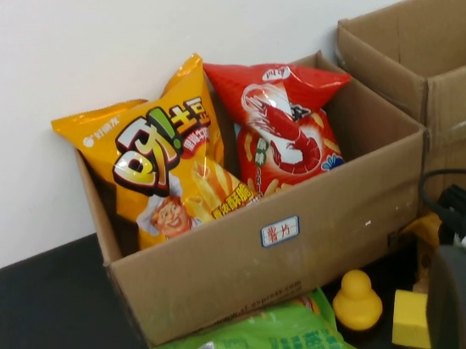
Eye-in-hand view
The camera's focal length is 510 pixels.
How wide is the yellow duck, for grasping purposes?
1.8 inches
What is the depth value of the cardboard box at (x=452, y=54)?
29.3 inches
